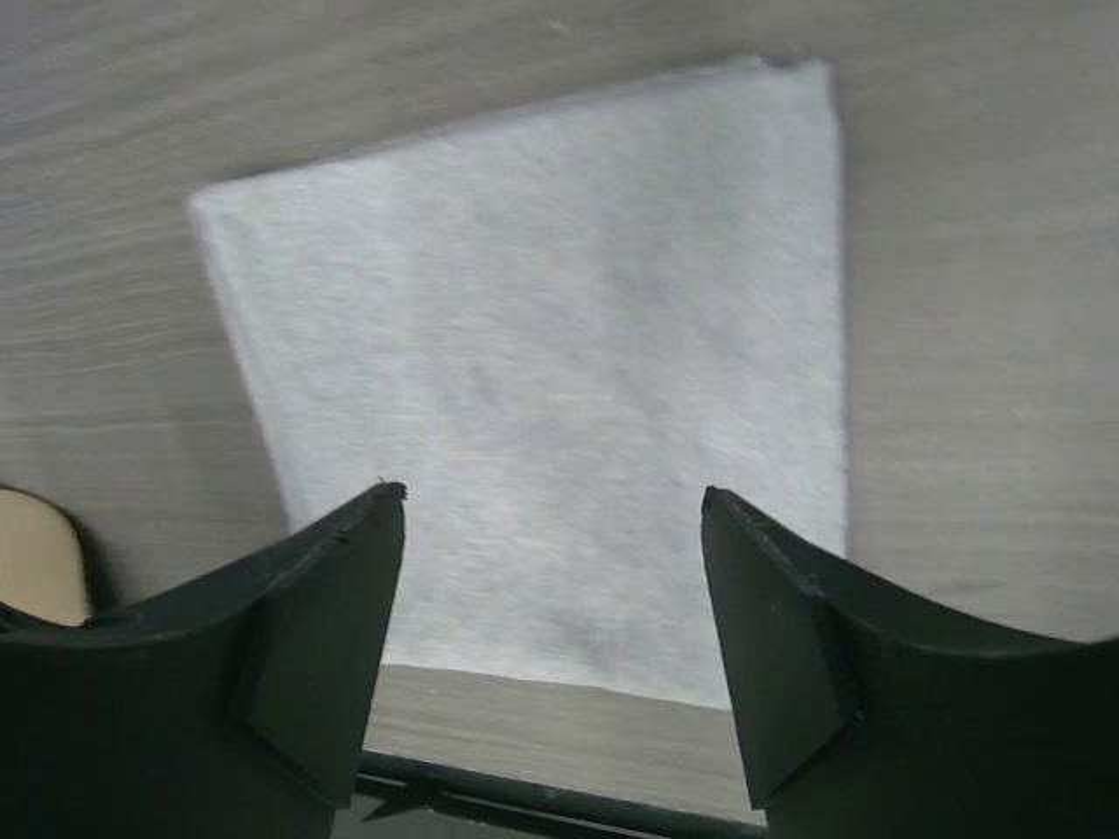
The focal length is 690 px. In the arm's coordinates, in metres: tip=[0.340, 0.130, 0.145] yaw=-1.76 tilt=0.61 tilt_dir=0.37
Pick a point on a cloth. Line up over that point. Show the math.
Cloth: pixel (556, 315)
Spot straight below the gripper: (676, 350)
Offset right in the image ≈ -0.050 m
Offset up in the image ≈ 0.010 m
Image right, in the arm's axes = (cos(yaw), sin(yaw)) = (cos(-1.76), sin(-1.76)) = (-0.188, -0.982)
Image up, in the arm's axes = (-sin(yaw), cos(yaw)) = (0.982, -0.188)
Move = offset right × image right + offset up × image up = -0.050 × (-0.188, -0.982) + 0.010 × (0.982, -0.188) = (0.019, 0.047) m
Target = tip + move = (0.340, 0.130) + (0.019, 0.047) = (0.359, 0.177) m
Length of the move = √(0.019² + 0.047²) = 0.051 m
Lined up before the move (within 0.02 m)? 0.051 ≥ 0.02, so no
